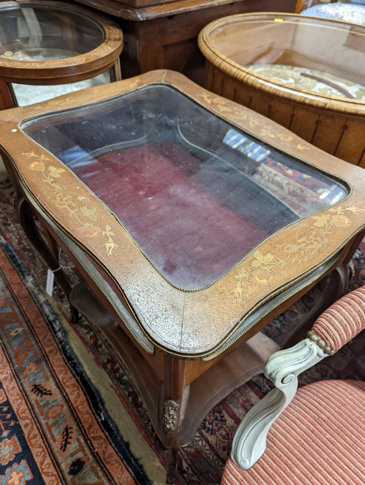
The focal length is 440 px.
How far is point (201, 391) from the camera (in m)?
0.949
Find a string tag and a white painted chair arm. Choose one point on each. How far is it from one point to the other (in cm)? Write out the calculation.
String tag: at (52, 275), depth ≈ 112.8 cm
White painted chair arm: at (272, 400), depth ≈ 61.8 cm
Difference across the image ≈ 47.8 cm
Depth difference = 112.8 − 61.8 = 51.0 cm
Straight-line distance = √(difference across the image² + depth difference²) = √(47.8² + 51.0²) = 69.9 cm
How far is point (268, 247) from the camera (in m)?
0.703
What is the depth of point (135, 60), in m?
1.276
